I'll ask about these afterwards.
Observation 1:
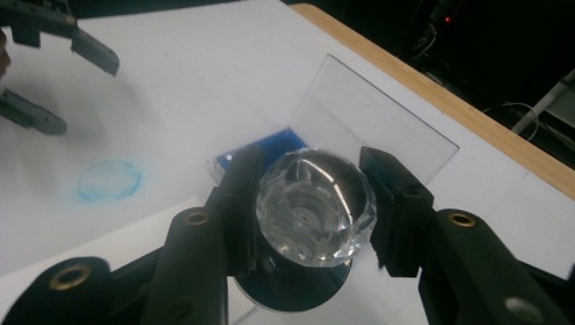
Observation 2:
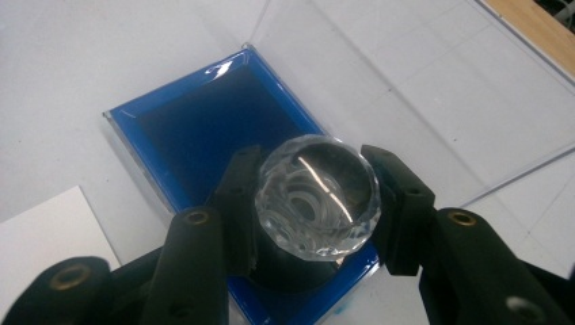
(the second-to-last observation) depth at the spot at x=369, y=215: 0.086 m
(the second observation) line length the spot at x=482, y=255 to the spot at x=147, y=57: 0.185 m
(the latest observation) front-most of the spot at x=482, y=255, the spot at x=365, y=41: the spot at x=482, y=255
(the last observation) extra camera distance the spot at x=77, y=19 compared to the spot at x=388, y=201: 0.093 m
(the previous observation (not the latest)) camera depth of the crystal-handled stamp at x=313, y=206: 0.088 m
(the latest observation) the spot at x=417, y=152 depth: 0.183 m
